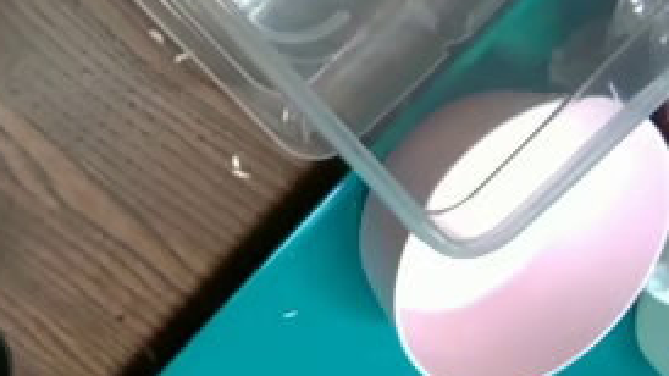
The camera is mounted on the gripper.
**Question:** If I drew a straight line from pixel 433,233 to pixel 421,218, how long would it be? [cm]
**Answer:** 0.5 centimeters

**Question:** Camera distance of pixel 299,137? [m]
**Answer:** 0.293 meters

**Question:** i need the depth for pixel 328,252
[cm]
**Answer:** 32.0 centimeters

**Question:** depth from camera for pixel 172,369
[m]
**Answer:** 0.296 meters

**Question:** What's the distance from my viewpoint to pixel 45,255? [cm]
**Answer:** 26.1 centimeters

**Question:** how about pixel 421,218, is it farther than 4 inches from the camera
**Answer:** Yes

